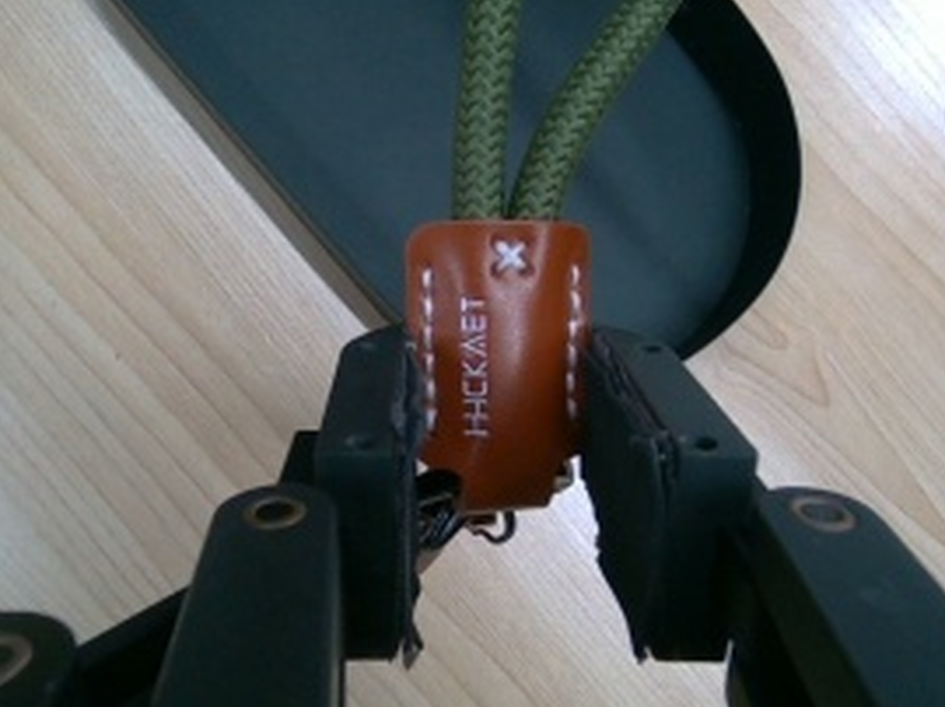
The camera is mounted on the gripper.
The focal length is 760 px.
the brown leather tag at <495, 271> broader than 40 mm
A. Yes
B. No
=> B
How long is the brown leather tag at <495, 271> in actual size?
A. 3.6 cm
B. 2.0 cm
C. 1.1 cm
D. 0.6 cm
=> A
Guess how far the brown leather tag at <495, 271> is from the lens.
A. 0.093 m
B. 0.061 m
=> A
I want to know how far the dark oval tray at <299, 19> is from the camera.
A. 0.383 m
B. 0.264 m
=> B
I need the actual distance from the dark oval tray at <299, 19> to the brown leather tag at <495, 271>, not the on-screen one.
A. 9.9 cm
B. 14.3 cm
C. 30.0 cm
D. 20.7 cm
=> D
